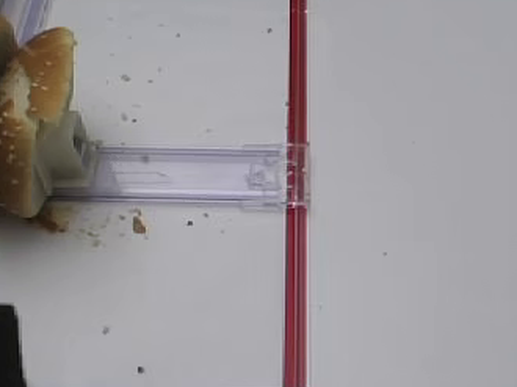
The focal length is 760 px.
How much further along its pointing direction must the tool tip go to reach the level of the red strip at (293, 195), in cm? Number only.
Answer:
26.8
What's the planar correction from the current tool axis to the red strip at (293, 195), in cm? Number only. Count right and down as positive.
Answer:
0.6, 9.5
